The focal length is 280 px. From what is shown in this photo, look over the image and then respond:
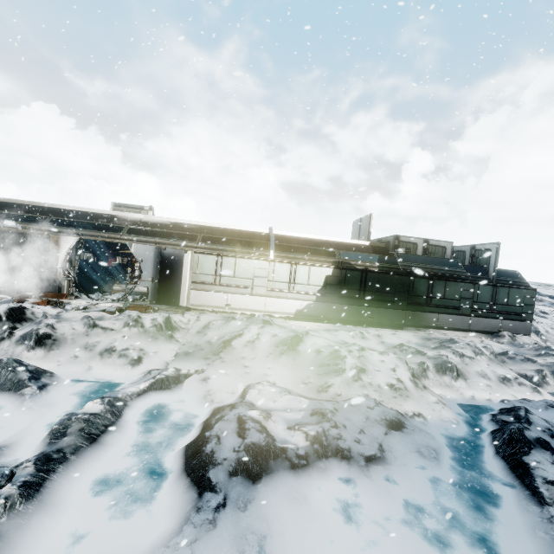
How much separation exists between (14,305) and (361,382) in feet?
39.8

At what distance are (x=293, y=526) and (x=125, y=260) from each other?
21.3 m

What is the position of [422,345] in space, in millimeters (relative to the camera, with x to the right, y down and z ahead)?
(6265, 2956, 11898)

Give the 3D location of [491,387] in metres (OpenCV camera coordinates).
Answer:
(7.20, 3.71, 9.30)

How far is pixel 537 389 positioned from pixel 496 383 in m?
1.34

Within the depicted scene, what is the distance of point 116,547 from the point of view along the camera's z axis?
11.3 feet

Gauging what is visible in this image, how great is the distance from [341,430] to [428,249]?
45.2 ft

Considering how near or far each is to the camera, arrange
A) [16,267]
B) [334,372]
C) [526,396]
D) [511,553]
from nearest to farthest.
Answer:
1. [511,553]
2. [334,372]
3. [526,396]
4. [16,267]

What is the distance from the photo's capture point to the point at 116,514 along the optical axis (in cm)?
394

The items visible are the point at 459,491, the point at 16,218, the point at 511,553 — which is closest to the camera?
the point at 511,553

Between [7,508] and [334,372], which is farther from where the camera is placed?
[334,372]

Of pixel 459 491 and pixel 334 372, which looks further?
pixel 334 372

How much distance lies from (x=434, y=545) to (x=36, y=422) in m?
7.26

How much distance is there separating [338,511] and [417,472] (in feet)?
6.40

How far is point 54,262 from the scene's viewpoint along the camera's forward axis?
12.3m

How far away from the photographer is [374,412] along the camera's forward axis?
22.2ft

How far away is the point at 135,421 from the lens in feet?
19.5

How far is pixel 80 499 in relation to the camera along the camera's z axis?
405cm

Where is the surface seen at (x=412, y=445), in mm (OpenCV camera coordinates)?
(2889, 3590, 5906)

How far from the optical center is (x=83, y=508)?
3938 millimetres

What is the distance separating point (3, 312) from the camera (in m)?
9.02

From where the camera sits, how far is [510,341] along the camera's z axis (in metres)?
14.2

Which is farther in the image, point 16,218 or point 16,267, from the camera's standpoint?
point 16,218
